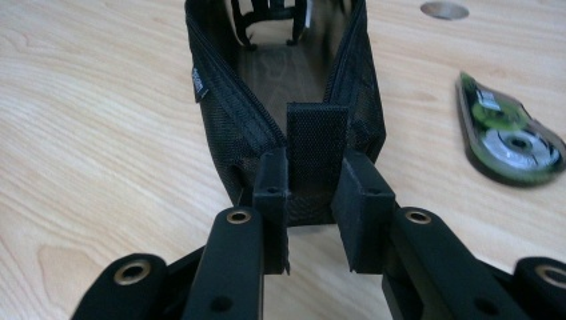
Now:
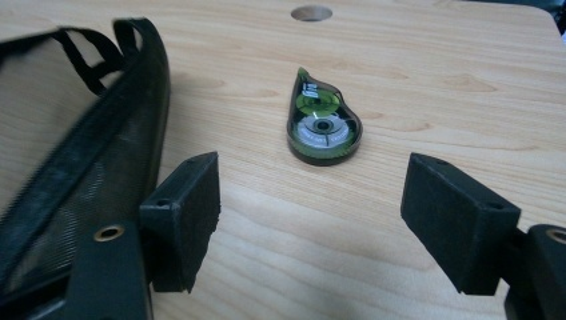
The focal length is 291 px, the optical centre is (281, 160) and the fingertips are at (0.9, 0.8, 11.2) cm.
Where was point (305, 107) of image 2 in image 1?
[487, 119]
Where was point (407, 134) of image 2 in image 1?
out of view
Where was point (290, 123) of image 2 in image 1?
[472, 134]
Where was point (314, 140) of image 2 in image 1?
[512, 159]
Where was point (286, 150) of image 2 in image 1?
[465, 163]
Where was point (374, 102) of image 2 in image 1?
[553, 119]
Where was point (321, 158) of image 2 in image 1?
[518, 179]
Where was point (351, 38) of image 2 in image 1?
[501, 42]
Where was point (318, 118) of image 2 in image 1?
[509, 133]
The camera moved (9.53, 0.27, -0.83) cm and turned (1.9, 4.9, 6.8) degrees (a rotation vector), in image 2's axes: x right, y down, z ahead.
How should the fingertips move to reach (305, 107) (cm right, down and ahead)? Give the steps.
Same point in image 1: (487, 119)
Lens distortion: small
Corrected for the turn = (487, 119) rotated by (-1.9, -4.9, -6.8) degrees = (446, 109)
Disparity in x = 446 - 305 = 141 px
Pixels from centre = 446 - 281 = 165 px
Depth = (focal length * move right - pixels from centre * move ahead) / disparity = (291 * 9.53 - 165 * (-0.83)) / 141 = (2773.23 - (-136.95)) / 141 = 2910.18 / 141 = 20.6 cm
Right of the camera = (x - centre x) * depth / focal length = (305 - 281) * 20.6 / 291 = 1.7 cm
Down from the camera = (y - centre y) * depth / focal length = (107 - 160) * 20.6 / 291 = -3.8 cm
From the fingertips = (right, down, depth) - fingertips = (1.7, -3.8, 20.6) - (0.9, 0.8, 11.2) = (0.8, -4.6, 9.4) cm
Would closing now pinch that exact spot? no
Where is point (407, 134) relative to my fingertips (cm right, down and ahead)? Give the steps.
Same point in image 1: out of view, so can't triangulate
Estimated depth: about 20.0 cm
Right of the camera = (x - centre x) * depth / focal length = (407 - 281) * 20.0 / 291 = 8.7 cm
Down from the camera = (y - centre y) * depth / focal length = (134 - 160) * 20.0 / 291 = -1.8 cm
From the fingertips = (right, down, depth) - fingertips = (8.7, -1.8, 20.0) - (0.9, 0.8, 11.2) = (7.8, -2.6, 8.8) cm
Would closing now pinch that exact spot? no
